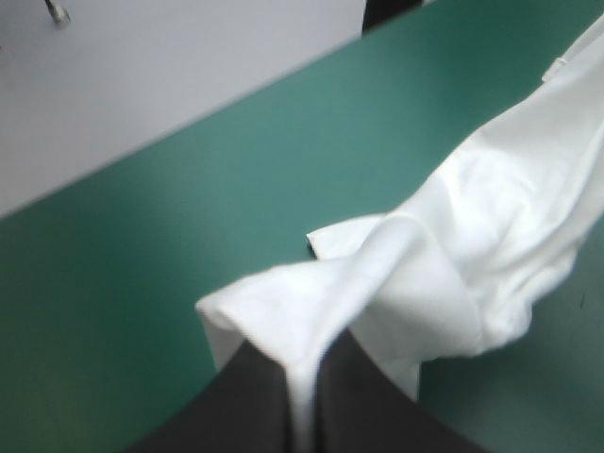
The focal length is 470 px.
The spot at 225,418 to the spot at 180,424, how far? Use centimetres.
0.6 cm
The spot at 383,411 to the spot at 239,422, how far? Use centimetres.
2.1 cm
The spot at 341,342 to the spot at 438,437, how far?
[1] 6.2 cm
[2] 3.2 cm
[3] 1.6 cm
[2] 3.2 cm
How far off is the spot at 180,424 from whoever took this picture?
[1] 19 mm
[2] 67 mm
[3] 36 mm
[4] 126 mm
[2] 67 mm
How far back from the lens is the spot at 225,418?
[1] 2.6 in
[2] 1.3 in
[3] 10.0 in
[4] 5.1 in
[1] 2.6 in
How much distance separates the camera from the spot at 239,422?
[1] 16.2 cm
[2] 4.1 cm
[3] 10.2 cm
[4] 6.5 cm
[4] 6.5 cm
